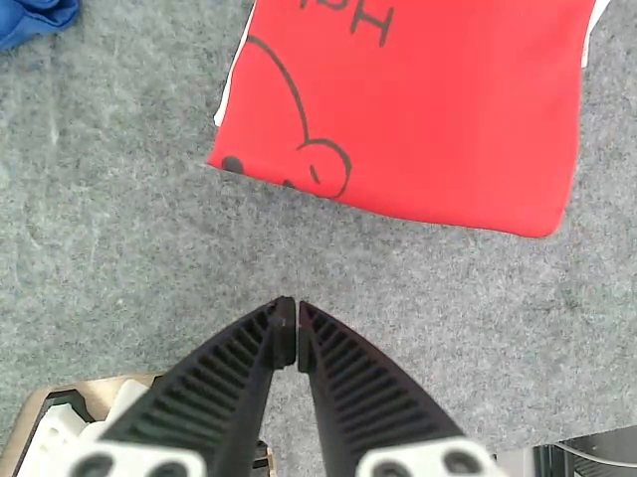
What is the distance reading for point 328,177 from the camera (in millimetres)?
178

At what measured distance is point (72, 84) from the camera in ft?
0.729

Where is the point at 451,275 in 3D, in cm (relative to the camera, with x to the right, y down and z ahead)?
(7.7, 2.3, 28.3)

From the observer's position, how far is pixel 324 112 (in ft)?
0.587

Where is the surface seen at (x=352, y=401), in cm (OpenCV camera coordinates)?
(0.5, 3.3, 9.2)

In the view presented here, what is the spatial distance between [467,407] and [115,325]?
8.87 inches

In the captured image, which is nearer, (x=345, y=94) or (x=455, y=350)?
(x=345, y=94)

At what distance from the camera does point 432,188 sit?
0.593ft

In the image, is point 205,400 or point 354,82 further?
point 354,82

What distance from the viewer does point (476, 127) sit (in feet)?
0.596

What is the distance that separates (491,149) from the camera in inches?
7.16

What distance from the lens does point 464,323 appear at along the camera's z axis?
0.290m

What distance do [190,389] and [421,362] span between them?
0.220 metres

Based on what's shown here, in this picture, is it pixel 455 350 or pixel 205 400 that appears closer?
pixel 205 400

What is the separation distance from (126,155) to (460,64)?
0.550 feet

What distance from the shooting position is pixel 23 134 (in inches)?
8.71

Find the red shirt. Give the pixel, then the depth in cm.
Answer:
(428, 98), 18.2 cm

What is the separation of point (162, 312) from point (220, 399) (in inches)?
6.81
